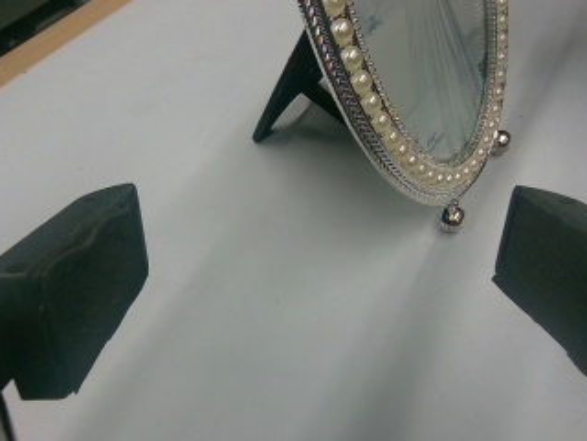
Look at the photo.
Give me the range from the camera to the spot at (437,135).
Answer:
Approximately 16.0 centimetres
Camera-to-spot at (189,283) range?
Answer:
Approximately 18.6 centimetres
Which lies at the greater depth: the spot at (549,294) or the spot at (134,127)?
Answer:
The spot at (134,127)
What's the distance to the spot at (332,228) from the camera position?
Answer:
Approximately 19.5 centimetres
